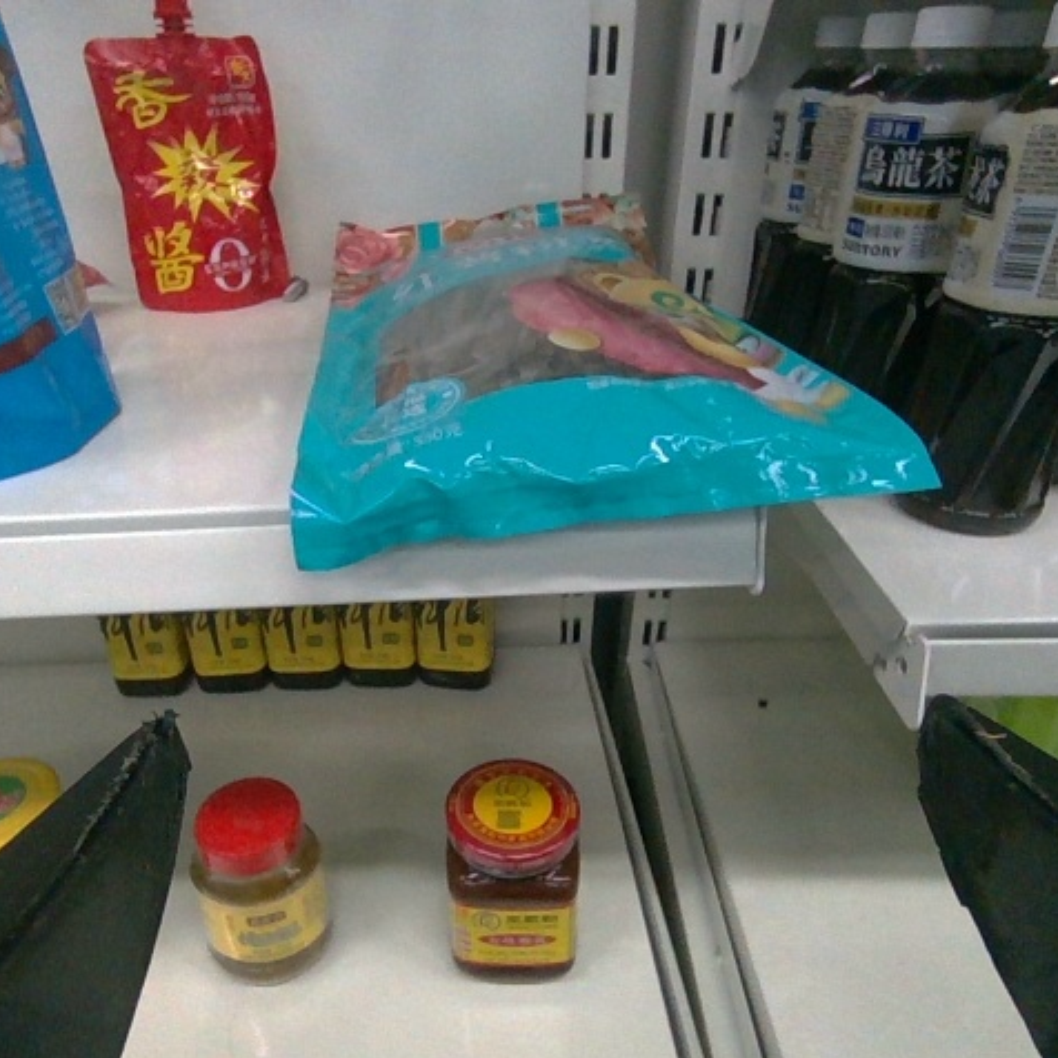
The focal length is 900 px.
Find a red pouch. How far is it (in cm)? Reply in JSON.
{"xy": [183, 98], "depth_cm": 50.4}
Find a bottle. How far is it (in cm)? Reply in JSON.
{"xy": [1056, 176], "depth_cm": 33.1}
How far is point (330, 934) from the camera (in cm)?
51.5
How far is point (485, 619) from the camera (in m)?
0.687
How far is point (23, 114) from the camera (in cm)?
35.7
